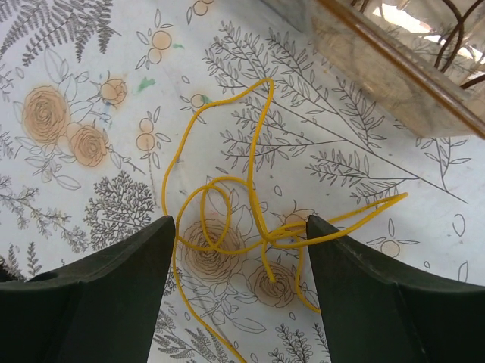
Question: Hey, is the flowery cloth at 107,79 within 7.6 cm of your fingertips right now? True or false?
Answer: false

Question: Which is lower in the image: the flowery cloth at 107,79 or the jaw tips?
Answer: the jaw tips

